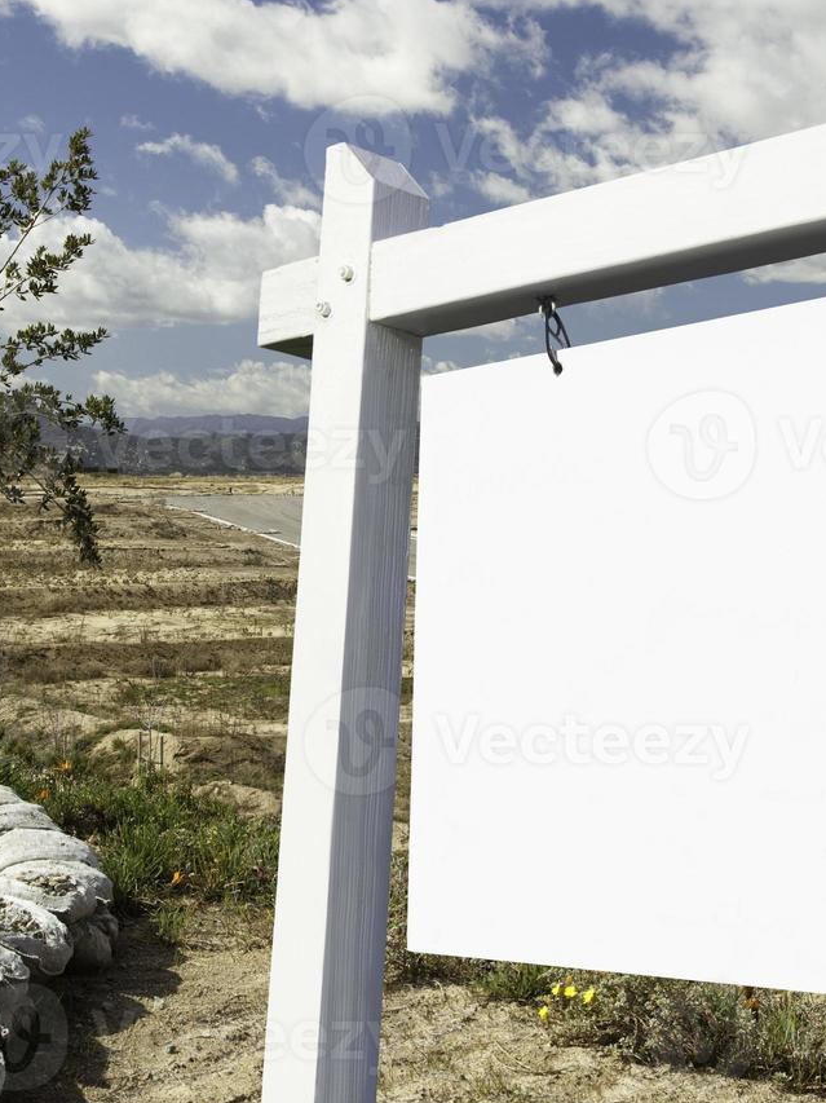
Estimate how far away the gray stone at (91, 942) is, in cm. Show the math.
Edges: (96, 909), (96, 970)
Actual span ≈ 22.7 cm
Apparent span = 970 - 909 = 61 px
Focal length ≈ 1160 px
Depth = focal length · actual span / apparent span = 1160 · 22.7 / 61 = 431.7 cm
